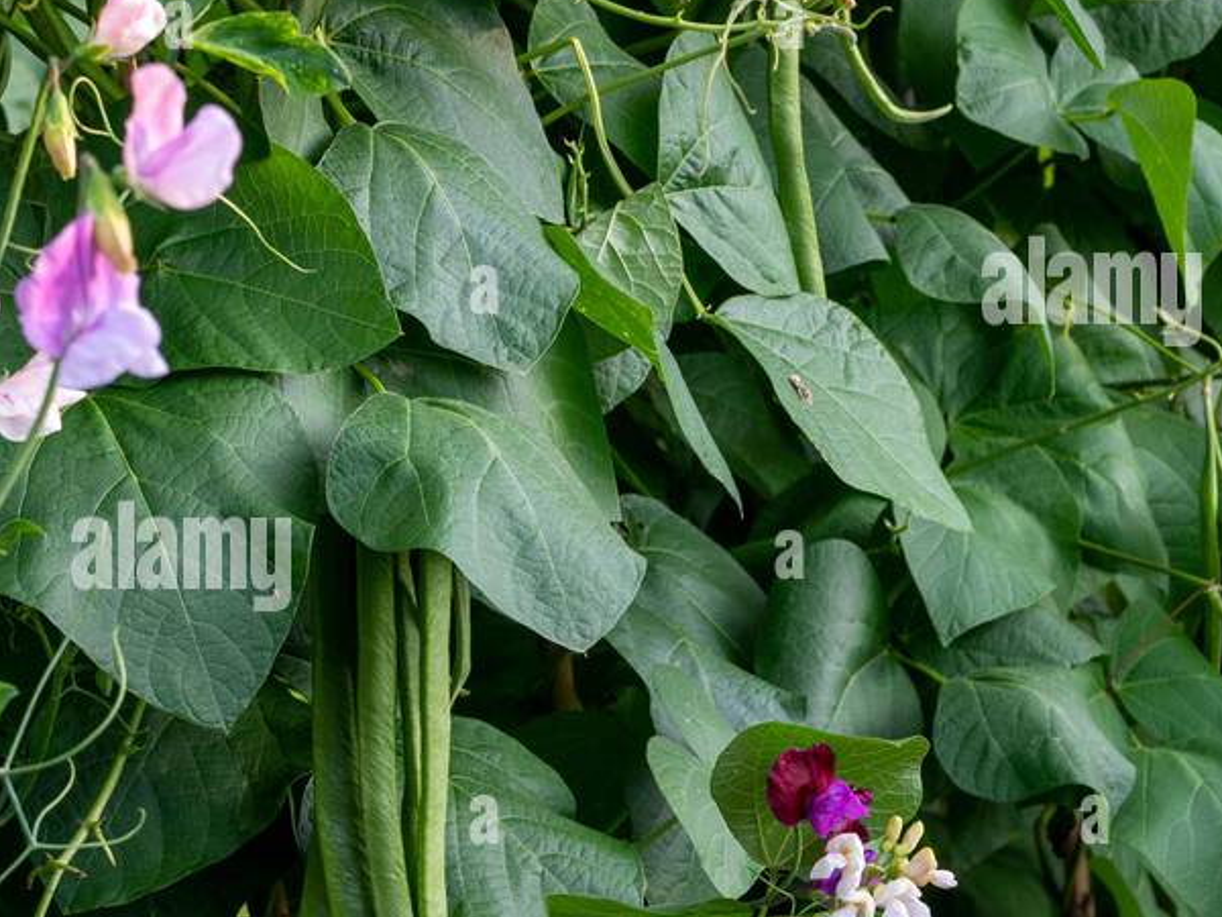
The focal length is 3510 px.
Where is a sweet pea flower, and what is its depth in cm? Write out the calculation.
Location: (86, 312)
Opposite edges: (51, 241), (139, 378)
Size in pixels = √((139 − 51)² + (378 − 241)²) = 163 px
Physical size ≈ 4.4 cm
Distance from the camera = focal length × physical size / size in pixels = 3510 × 4.4 / 163 = 94.7 cm
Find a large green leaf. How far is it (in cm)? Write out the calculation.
Location: (182, 569)
Opposite edges: (163, 710), (170, 380)
Size in pixels = √((170 − 163)² + (710 − 380)²) = 330 px
Physical size ≈ 11.6 cm
Distance from the camera = focal length × physical size / size in pixels = 3510 × 11.6 / 330 = 123.4 cm
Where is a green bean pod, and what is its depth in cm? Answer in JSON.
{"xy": [392, 820], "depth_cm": 124.3}
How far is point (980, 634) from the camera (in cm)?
155.6
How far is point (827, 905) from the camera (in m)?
1.317
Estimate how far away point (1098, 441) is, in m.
1.601
